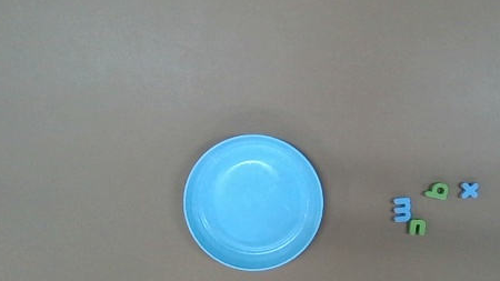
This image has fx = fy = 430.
Before I do anything, I need to know how wide the blue plate is.
Answer: 199 millimeters
